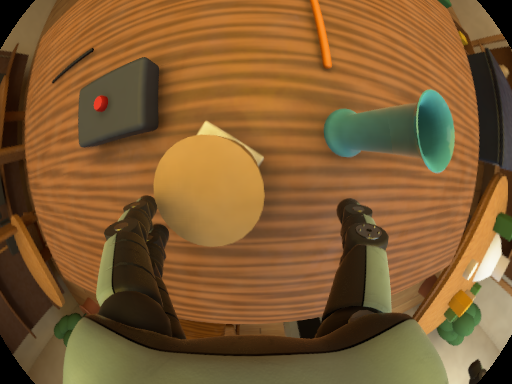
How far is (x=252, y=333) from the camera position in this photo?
1457 mm

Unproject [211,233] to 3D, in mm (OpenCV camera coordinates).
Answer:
(-40, 37, 152)

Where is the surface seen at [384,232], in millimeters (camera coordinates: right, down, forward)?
(75, 24, 83)

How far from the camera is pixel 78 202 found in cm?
21.1

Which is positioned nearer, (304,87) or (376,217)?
(304,87)

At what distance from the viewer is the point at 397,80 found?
16.4 cm

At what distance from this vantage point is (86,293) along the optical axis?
4.731ft

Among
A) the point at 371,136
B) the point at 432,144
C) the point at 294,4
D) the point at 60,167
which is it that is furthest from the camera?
the point at 60,167

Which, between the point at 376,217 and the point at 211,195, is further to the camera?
the point at 376,217

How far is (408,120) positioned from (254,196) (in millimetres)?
126

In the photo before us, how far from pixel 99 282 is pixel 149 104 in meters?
0.182

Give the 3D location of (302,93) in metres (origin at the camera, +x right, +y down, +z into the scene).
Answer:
(0.054, -0.113, 0.177)

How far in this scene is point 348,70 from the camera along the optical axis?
166 millimetres

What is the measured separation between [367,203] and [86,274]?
2.030 feet

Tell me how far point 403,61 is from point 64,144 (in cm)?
60.5

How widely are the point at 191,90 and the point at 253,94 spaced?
7.4 cm

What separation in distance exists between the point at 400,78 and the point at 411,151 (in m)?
0.205

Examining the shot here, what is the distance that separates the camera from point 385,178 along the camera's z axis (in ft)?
0.670

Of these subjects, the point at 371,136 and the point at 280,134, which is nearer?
the point at 371,136

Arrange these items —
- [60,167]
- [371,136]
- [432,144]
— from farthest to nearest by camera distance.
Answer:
[60,167]
[371,136]
[432,144]

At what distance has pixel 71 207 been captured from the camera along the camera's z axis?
8.41 inches

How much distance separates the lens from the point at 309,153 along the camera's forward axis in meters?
0.196

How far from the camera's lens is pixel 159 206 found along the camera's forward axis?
5.68 inches
